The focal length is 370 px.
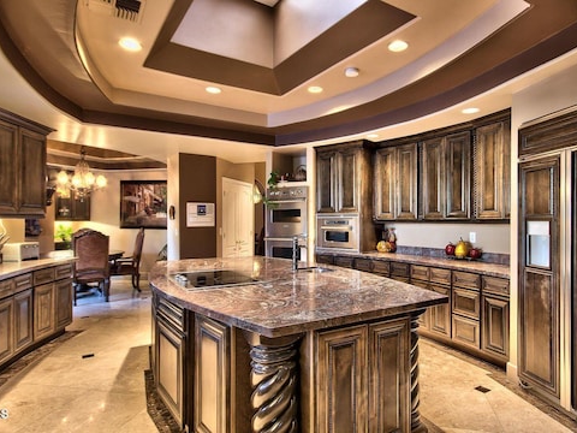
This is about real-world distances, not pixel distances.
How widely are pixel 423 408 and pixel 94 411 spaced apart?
2279mm

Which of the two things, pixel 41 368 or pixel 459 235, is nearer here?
pixel 41 368

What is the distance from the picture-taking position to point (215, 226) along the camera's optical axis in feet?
20.5

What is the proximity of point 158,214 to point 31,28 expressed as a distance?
5.96m

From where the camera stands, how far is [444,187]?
13.0 ft

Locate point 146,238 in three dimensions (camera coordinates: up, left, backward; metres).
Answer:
(-0.48, 3.03, -8.15)

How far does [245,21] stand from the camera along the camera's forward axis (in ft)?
10.4

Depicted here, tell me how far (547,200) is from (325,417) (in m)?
2.09

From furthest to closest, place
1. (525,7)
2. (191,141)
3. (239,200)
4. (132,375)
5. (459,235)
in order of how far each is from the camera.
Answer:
(239,200) → (191,141) → (459,235) → (132,375) → (525,7)

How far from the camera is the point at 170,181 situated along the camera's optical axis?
6.06 m

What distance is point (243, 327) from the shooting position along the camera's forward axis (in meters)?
1.57

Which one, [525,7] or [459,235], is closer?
[525,7]

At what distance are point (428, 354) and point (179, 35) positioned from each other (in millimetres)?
3613

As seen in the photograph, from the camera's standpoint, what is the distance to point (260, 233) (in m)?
8.35

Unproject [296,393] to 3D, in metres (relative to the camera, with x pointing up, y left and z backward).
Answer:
(-0.84, -0.04, -1.73)

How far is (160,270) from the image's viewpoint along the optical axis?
3146 millimetres

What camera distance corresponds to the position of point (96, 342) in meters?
4.12

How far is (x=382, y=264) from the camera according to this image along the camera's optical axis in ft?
14.1

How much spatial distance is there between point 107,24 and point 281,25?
1.33 m

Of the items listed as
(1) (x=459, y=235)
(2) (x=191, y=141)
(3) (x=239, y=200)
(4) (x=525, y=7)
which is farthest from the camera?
(3) (x=239, y=200)

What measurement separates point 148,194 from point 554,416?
25.3ft

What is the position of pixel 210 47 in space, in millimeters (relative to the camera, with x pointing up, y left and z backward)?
(1415, 639, -3135)

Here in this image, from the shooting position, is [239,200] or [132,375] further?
[239,200]
